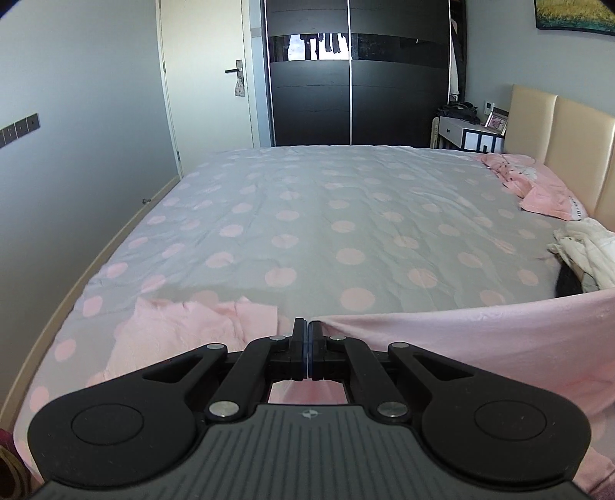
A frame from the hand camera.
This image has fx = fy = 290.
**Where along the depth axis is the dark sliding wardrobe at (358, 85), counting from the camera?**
Its depth is about 84.1in.

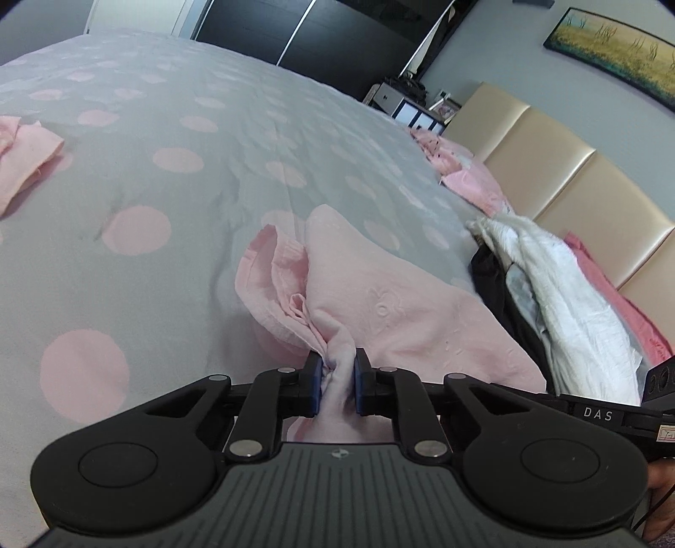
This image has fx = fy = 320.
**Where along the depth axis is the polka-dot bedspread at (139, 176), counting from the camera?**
Its depth is about 12.0in.

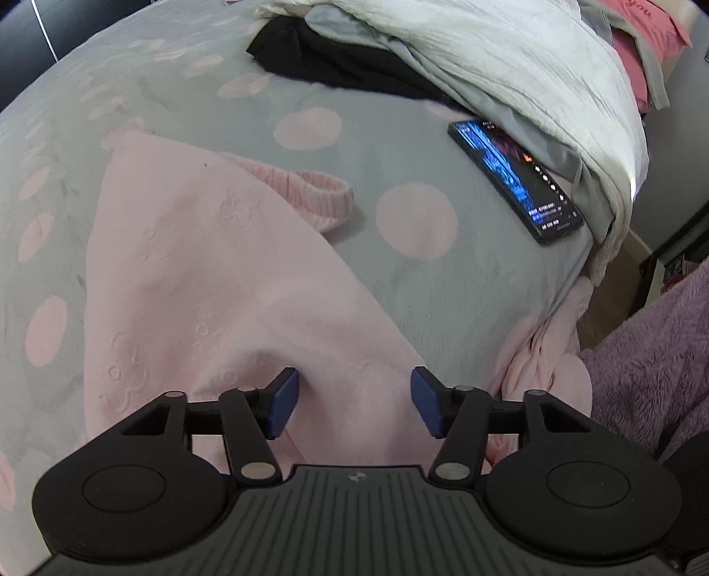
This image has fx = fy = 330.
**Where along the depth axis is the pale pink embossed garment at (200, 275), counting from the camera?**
Its depth is about 7.4in.

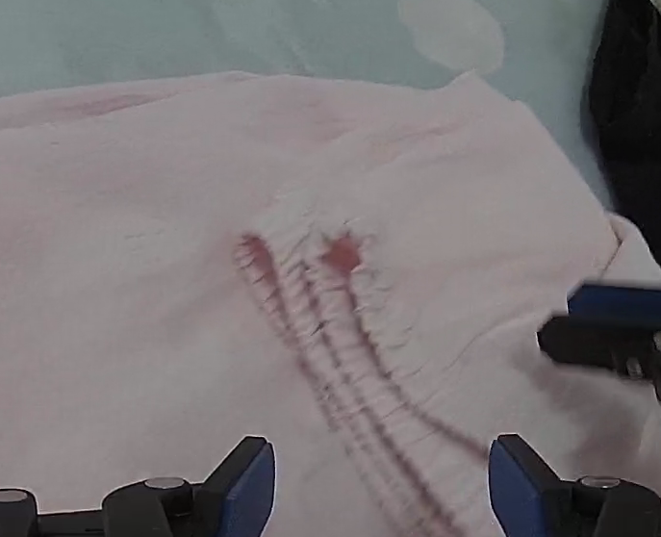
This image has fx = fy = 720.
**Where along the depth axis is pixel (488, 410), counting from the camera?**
Its depth is about 11.2in.

